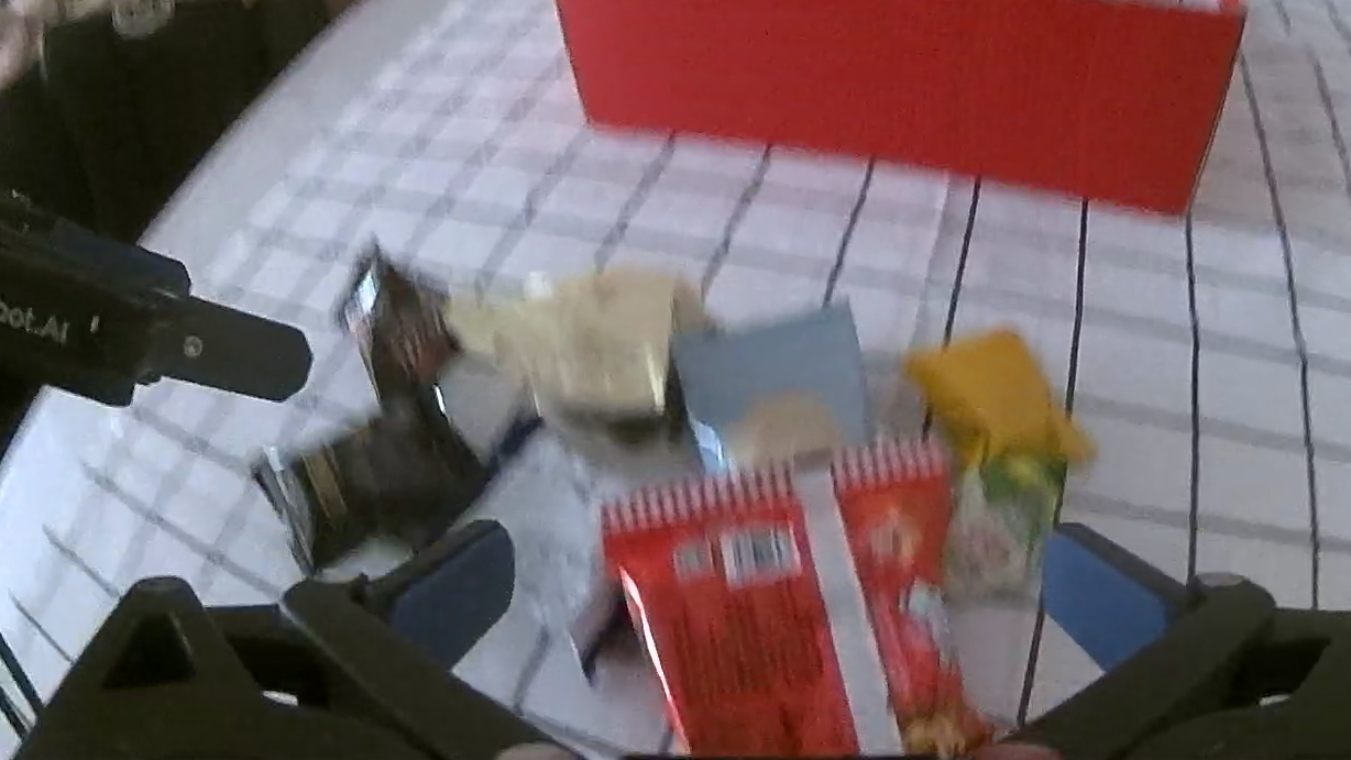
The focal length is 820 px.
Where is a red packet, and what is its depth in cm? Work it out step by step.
Location: (783, 595)
Endpoints: (643, 638), (941, 595)
Apparent span = √((941 − 643)² + (638 − 595)²) = 301 px
Physical span ≈ 7.7 cm
Distance from the camera = focal length × physical span ÷ apparent span = 820 × 7.7 ÷ 301 = 21.0 cm
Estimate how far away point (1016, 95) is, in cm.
29.3
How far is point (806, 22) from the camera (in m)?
0.294
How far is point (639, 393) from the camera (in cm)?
22.2
